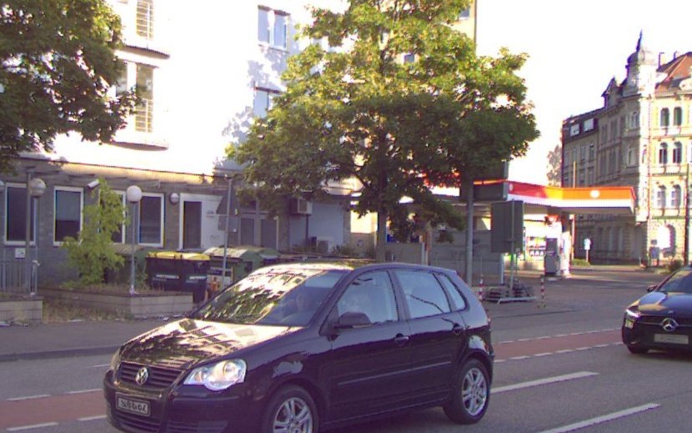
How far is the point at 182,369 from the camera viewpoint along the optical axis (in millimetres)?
5698

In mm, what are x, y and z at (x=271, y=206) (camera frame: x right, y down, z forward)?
(-2197, -290, 23944)

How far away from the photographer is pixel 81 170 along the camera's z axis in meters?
22.0

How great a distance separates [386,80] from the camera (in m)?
22.6

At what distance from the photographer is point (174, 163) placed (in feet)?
83.5

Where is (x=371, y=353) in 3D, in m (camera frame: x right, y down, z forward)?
(0.18, 1.04, 6.62)

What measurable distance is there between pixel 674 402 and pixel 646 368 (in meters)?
2.73

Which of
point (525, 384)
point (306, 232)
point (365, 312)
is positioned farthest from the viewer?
point (306, 232)

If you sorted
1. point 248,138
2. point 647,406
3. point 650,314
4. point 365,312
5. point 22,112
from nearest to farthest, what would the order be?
point 365,312, point 647,406, point 650,314, point 22,112, point 248,138

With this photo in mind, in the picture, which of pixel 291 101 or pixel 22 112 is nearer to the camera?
pixel 22 112

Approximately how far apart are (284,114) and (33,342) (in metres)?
10.9

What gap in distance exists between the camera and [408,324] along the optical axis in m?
7.14

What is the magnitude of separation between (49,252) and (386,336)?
17.5 metres

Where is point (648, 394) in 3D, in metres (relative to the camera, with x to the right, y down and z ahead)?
(3.18, 1.85, 9.51)

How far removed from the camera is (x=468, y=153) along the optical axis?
2371 centimetres

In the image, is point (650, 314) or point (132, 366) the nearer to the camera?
point (132, 366)

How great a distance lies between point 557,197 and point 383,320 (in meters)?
37.9

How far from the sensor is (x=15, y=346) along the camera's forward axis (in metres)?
12.1

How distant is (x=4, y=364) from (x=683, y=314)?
32.8 feet

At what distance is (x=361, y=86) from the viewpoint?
22.3 metres

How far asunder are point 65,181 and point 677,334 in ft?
52.1

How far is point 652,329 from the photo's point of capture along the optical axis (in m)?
13.4

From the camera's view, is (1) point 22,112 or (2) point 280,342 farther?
(1) point 22,112
